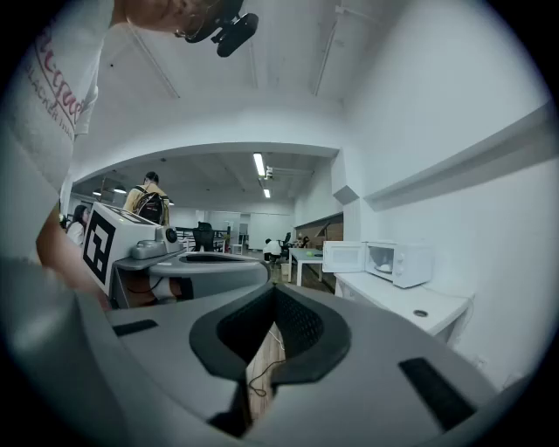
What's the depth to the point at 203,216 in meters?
5.05 metres
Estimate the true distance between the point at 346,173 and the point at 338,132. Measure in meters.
0.69 metres
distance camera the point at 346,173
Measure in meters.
1.36 metres
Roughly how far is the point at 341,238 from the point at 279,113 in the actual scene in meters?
2.16 metres
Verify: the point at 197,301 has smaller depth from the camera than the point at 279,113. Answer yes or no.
yes
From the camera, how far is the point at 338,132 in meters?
1.51 metres
